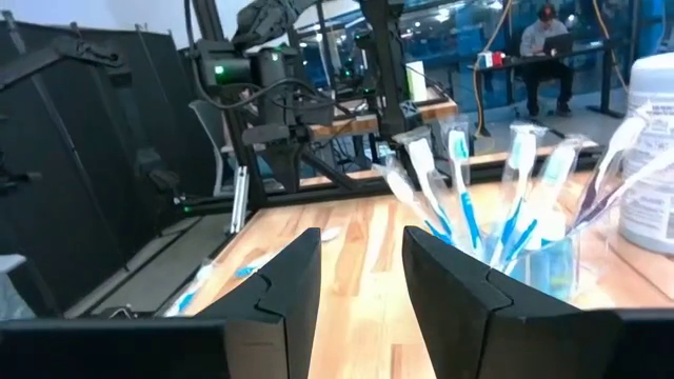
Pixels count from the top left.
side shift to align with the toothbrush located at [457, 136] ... 4 in to the right
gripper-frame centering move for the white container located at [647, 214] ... 14 in to the right, 4 in down
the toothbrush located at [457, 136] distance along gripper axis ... 10 in
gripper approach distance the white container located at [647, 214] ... 10 in
